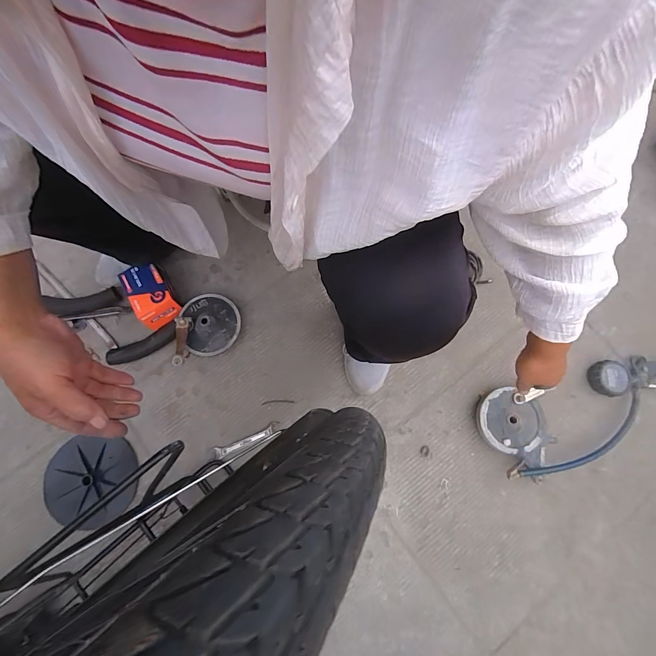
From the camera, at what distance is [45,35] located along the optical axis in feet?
0.618

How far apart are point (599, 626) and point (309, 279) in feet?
2.802

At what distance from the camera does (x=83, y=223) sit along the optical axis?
677 mm

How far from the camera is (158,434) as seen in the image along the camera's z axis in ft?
2.301

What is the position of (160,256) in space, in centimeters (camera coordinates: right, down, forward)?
(-37.0, -15.9, 77.3)

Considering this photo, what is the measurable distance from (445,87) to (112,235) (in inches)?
29.09

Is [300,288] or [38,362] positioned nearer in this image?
[38,362]

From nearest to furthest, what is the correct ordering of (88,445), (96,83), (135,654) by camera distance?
1. (135,654)
2. (96,83)
3. (88,445)

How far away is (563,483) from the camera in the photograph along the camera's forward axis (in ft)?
2.256

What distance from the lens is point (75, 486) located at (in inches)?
26.20

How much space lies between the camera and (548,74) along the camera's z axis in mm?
174

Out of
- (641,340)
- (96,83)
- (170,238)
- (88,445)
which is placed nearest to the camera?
(96,83)

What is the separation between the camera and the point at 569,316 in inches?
14.44

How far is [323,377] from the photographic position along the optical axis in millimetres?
722

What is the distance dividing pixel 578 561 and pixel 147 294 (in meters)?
0.975

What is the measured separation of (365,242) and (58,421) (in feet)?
1.091

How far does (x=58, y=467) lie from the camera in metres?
0.674

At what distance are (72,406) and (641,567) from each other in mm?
951

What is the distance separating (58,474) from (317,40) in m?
0.837

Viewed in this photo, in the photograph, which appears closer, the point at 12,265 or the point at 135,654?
the point at 135,654

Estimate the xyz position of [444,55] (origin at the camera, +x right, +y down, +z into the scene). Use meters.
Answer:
(0.055, -0.128, 0.165)

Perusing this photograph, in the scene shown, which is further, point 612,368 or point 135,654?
point 612,368

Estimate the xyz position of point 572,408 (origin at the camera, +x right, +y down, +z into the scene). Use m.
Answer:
(0.501, 0.164, 0.716)
